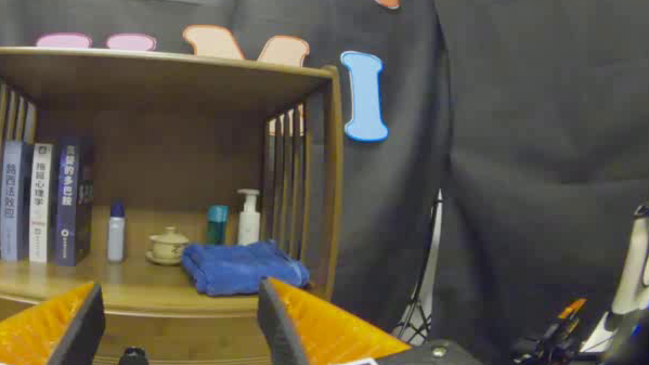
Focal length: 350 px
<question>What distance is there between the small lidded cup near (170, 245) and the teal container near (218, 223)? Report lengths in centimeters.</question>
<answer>11.0</answer>
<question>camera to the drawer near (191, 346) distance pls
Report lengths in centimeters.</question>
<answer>39.7</answer>
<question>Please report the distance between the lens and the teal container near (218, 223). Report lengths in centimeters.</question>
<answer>68.4</answer>
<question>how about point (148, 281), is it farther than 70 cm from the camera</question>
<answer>nope</answer>
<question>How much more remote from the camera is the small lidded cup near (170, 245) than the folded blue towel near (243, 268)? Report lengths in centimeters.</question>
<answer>10.7</answer>
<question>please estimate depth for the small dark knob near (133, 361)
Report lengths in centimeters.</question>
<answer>33.9</answer>
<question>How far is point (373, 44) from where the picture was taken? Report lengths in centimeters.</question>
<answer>104.8</answer>
